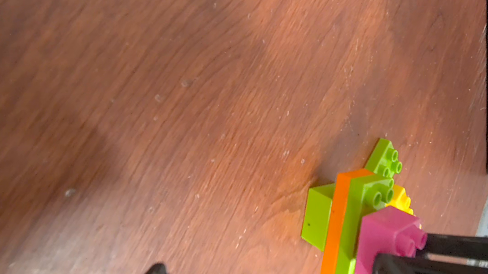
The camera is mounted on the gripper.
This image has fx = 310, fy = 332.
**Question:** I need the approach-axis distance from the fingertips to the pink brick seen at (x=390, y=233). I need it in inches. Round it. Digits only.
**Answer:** 2

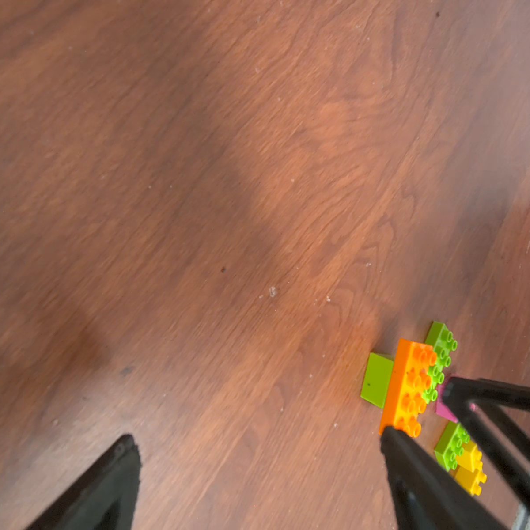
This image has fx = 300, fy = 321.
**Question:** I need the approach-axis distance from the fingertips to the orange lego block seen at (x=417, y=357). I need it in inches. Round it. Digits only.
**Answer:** 4

